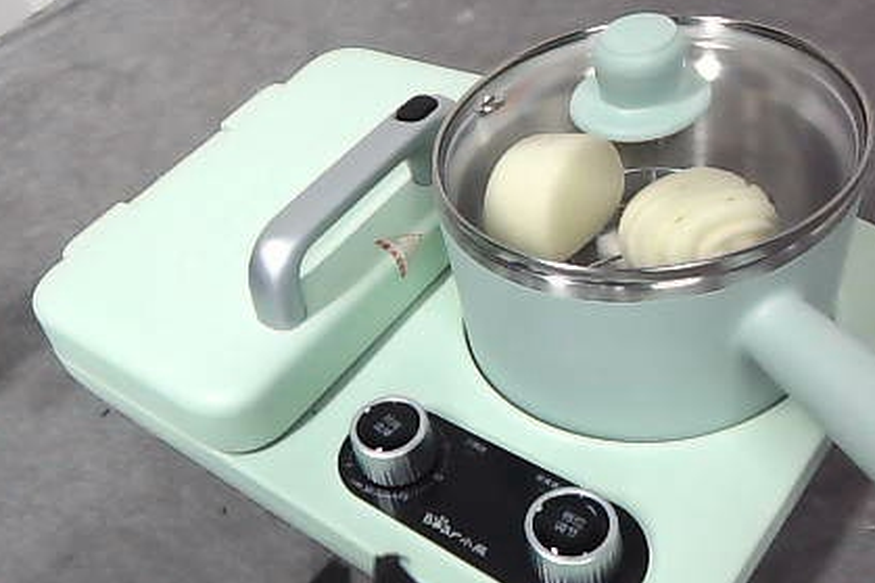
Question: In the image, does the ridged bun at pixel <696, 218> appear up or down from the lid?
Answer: Down

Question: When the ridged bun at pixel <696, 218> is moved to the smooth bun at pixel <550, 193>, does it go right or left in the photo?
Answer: Left

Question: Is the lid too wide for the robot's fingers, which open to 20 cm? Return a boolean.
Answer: False

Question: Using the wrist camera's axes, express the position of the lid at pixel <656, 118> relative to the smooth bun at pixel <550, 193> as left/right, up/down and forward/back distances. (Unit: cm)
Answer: Right: 2.8 cm, up: 1.8 cm, back: 4.6 cm

